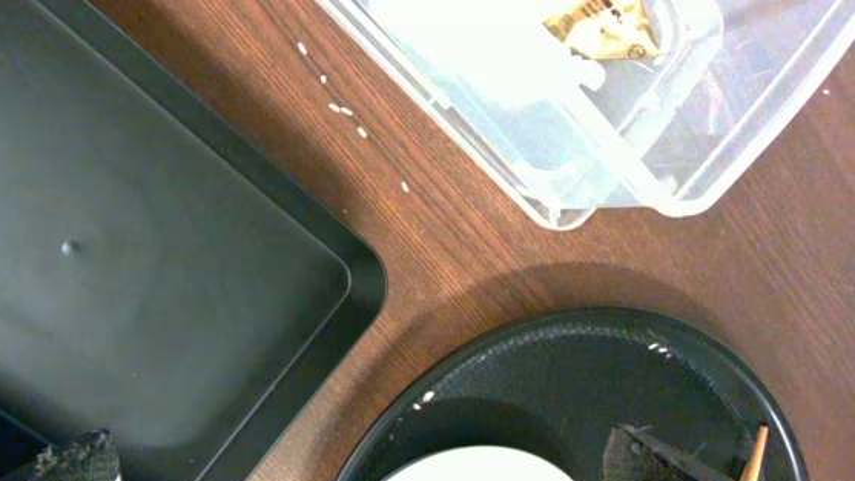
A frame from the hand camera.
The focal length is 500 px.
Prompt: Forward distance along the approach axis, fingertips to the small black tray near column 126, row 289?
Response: about 15.3 cm

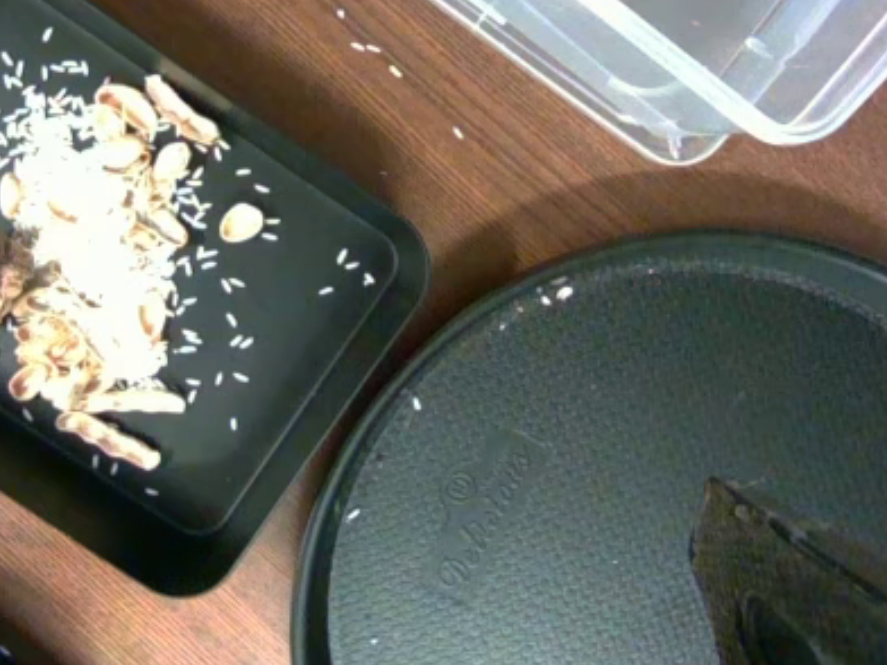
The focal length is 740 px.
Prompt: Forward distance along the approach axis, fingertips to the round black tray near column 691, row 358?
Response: about 21.1 cm

